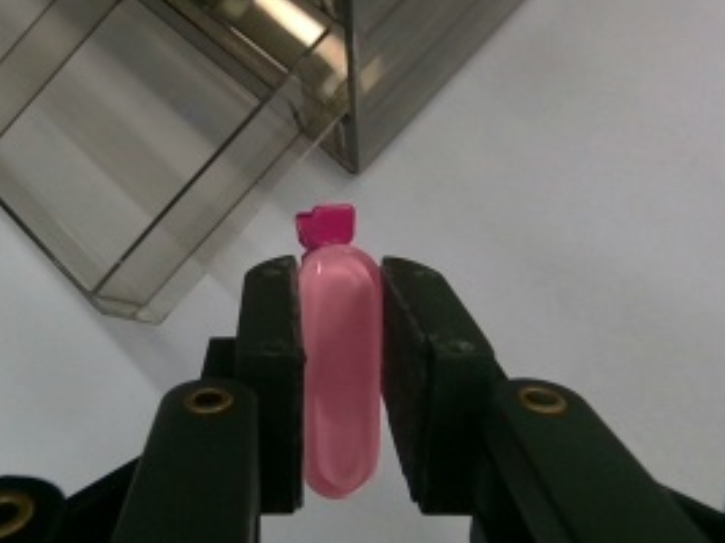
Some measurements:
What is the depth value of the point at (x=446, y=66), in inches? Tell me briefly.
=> 7.3 in or so.
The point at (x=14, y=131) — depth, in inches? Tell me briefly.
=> Roughly 8.0 in.
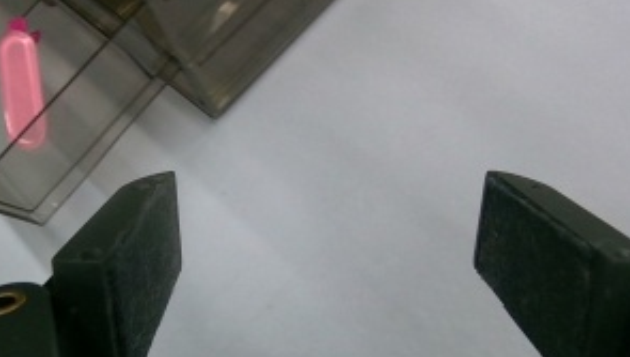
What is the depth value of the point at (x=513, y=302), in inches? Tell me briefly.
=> 3.5 in or so.
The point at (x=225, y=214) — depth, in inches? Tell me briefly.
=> Roughly 7.3 in.
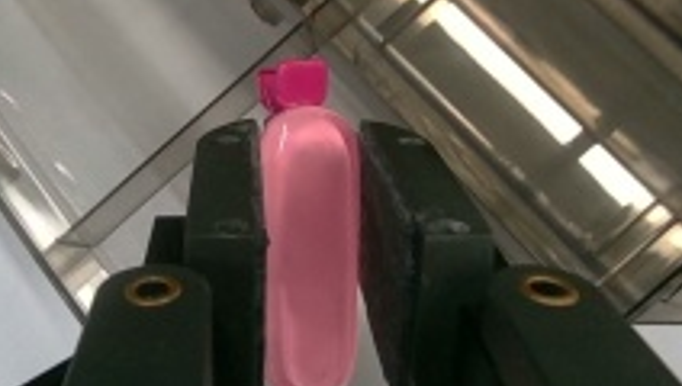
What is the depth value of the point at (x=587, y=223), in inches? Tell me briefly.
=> 6.9 in or so.
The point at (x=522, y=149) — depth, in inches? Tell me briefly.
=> Roughly 7.1 in.
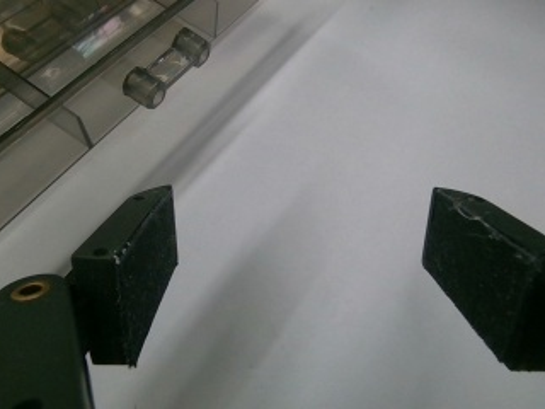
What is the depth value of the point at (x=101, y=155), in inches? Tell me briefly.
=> 6.4 in or so.
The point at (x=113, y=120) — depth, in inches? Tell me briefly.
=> Roughly 5.1 in.
